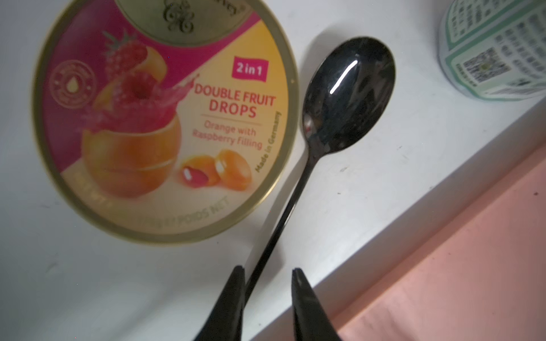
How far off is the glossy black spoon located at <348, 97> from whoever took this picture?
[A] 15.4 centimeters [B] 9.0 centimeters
[B] 9.0 centimeters
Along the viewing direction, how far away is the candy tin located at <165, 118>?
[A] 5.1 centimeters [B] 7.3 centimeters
[B] 7.3 centimeters
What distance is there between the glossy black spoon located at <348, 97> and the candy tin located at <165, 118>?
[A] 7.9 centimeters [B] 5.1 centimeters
[A] 7.9 centimeters
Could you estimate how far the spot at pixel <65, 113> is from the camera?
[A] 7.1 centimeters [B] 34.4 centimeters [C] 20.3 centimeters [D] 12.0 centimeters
[A] 7.1 centimeters
